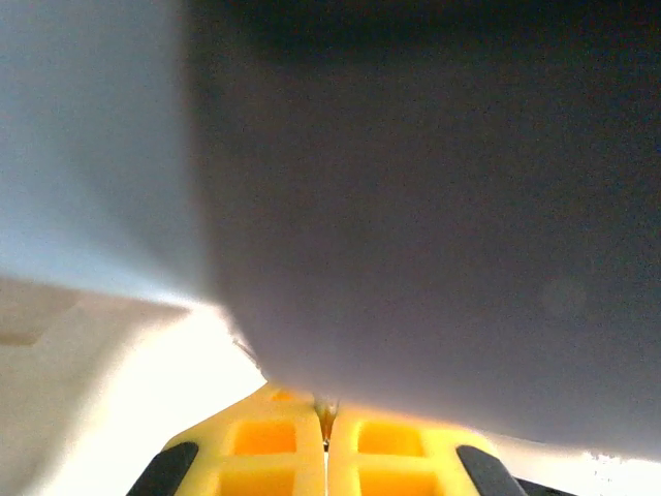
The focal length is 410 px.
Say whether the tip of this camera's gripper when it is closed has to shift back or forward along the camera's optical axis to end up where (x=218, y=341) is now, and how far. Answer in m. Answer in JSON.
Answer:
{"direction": "forward", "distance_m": 0.039}

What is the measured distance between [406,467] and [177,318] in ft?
0.24

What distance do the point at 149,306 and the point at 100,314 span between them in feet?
0.05

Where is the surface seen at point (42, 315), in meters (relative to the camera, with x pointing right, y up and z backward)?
(-0.050, -0.011, -0.071)

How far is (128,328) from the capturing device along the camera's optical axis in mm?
92

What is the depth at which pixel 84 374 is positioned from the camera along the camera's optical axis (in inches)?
3.20

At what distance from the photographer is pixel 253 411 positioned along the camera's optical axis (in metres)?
0.07

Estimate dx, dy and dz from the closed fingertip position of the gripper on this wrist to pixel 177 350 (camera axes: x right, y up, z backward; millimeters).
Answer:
(-41, 7, -17)

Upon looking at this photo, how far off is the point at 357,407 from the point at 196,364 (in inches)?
2.52

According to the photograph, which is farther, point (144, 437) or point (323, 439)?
point (144, 437)

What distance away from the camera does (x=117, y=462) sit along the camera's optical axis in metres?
0.09

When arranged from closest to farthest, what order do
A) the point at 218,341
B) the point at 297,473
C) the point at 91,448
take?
the point at 297,473 → the point at 91,448 → the point at 218,341

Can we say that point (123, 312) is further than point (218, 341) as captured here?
No

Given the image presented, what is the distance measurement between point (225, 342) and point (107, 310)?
0.185ft

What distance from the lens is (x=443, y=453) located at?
6.2cm

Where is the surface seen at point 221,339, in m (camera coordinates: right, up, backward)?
(-0.034, -0.029, -0.135)

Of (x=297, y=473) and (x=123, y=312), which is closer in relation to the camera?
(x=297, y=473)

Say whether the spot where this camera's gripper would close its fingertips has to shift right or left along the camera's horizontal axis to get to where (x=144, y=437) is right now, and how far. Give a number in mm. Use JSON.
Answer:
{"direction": "left", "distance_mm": 46}

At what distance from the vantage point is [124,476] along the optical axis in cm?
9.5

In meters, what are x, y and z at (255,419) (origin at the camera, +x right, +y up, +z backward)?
(-0.012, -0.030, -0.072)

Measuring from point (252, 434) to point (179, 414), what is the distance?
0.174 ft

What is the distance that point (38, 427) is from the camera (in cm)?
7.2

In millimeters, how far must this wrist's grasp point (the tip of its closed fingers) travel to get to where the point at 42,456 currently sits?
56

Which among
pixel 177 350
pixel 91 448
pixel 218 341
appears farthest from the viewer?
pixel 218 341

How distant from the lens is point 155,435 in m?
0.10

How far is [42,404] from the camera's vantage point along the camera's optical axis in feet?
0.24
